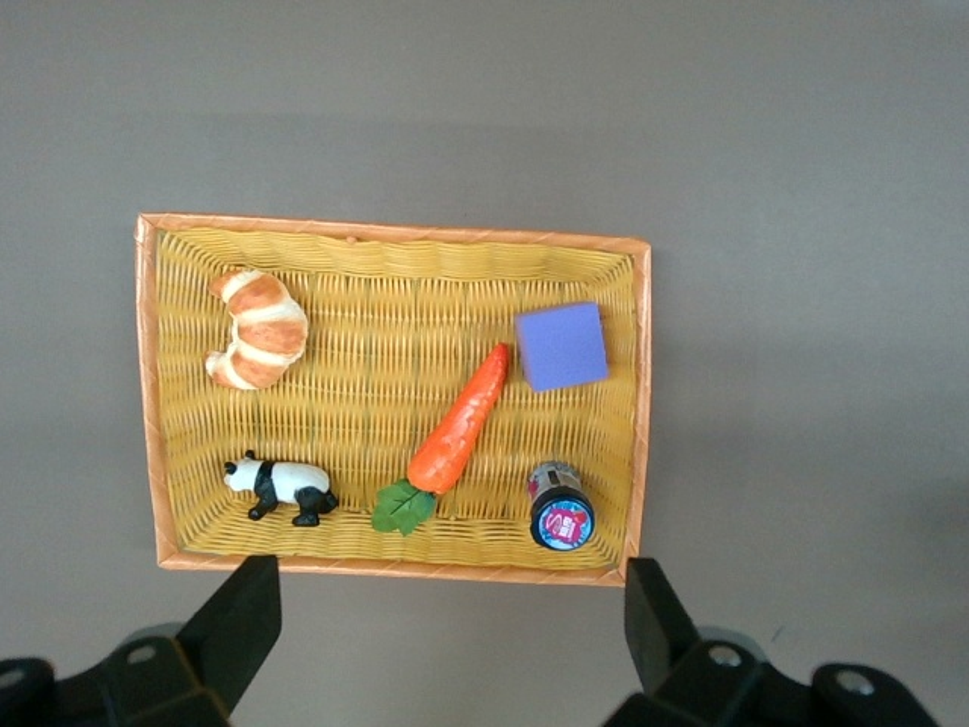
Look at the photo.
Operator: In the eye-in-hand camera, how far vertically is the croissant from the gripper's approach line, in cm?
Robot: Up by 5.6 cm
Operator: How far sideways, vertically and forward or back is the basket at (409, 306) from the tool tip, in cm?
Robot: Left by 6.0 cm, up by 8.6 cm, forward by 35.5 cm
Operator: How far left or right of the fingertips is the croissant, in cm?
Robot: Left by 16.6 cm
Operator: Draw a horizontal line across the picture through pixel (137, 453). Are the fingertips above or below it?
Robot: Below
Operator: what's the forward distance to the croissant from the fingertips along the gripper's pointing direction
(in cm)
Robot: 30.4 cm
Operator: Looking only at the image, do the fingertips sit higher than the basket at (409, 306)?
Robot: No
